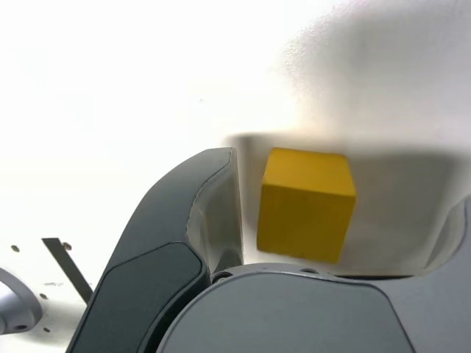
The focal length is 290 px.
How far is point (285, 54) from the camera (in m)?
0.135
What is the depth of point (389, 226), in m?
0.167
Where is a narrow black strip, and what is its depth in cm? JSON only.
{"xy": [53, 244], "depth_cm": 25.1}
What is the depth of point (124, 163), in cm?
18.9
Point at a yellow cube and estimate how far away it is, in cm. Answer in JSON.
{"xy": [307, 187], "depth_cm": 12.1}
